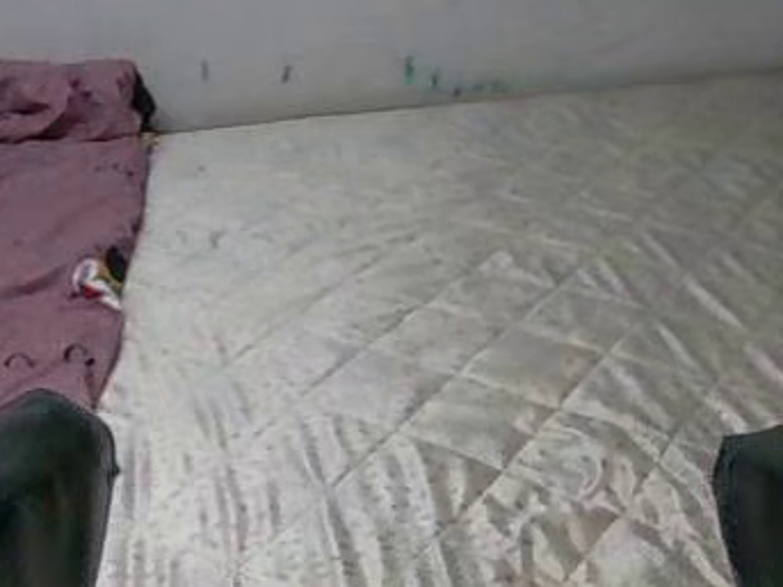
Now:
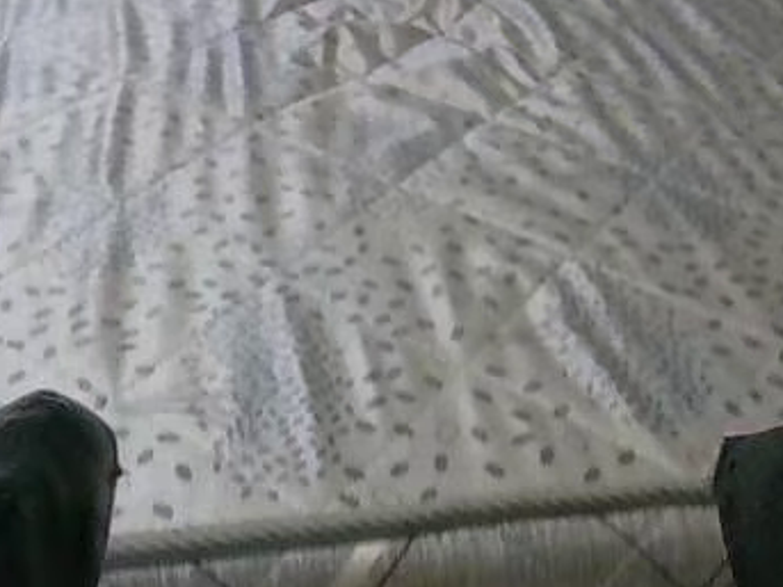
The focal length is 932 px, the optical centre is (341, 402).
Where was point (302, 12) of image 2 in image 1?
[490, 498]
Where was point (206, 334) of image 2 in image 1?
out of view
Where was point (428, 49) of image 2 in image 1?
[618, 541]
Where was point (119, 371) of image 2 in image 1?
out of view
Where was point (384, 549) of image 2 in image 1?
out of view
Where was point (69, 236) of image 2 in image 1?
out of view
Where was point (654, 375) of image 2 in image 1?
out of view
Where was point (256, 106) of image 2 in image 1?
out of view
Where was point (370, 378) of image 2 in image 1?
out of view
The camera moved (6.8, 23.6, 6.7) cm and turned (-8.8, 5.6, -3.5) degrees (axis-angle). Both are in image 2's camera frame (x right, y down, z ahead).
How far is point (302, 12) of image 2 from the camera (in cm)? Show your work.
In image 1: (490, 498)
Lens distortion: small
Corrected for the turn = (490, 498) rotated by (8.8, -5.6, 3.5) degrees = (395, 360)
Shift in y = 360 - 12 = 348 px
Pixels from centre = 360 - 402 = -42 px
Depth = (focal length · move down - pixels from centre · move ahead) / shift = (932 · 23.6 - (-42) · 6.7) / 348 = (21995.2 - (-281.4)) / 348 = 22276.6 / 348 = 64.0 cm
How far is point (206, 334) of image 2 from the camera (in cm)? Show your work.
In image 1: out of view, so can't triangulate
Estimated depth ≈ 38.8 cm
